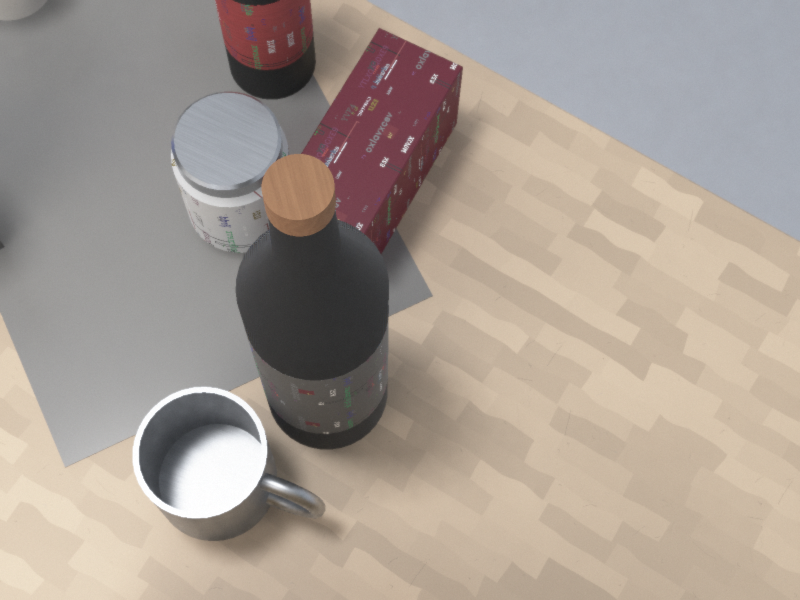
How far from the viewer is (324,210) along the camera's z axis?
1.726ft

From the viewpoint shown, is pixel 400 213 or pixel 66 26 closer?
pixel 400 213

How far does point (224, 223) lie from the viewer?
2.598 feet

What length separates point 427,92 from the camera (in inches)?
31.41

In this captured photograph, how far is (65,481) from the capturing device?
0.790m

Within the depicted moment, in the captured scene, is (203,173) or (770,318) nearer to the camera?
(203,173)

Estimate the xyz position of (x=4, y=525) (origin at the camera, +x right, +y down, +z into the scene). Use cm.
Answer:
(-24.0, 13.7, 78.0)

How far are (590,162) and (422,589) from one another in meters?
0.307

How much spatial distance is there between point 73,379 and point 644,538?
368 mm

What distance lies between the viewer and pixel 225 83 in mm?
886

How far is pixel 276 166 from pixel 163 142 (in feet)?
1.178

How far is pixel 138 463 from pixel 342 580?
146mm

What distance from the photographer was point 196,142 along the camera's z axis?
2.497 ft

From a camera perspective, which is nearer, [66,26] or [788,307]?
[788,307]

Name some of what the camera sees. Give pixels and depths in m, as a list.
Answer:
- jar [226,166]: 0.756 m
- mug [213,466]: 0.790 m

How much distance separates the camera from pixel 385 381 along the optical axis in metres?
0.753

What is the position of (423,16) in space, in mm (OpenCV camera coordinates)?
(30, -365, 1655)

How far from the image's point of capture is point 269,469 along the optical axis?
0.742 metres
